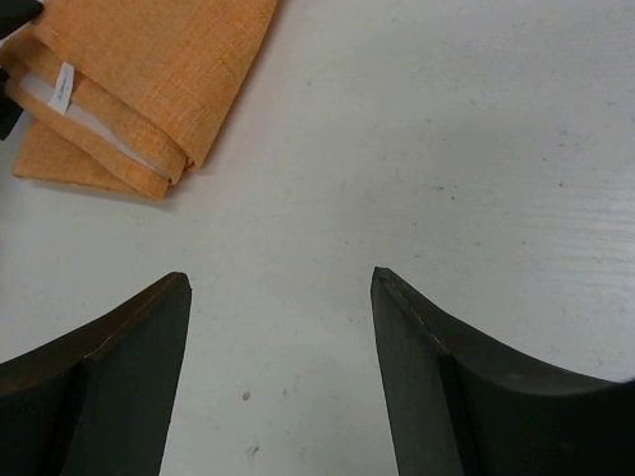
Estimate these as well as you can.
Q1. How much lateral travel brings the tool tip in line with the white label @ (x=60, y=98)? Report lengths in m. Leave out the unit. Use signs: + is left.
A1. 0.18

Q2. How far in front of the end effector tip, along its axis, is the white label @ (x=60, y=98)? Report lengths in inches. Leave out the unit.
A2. 9

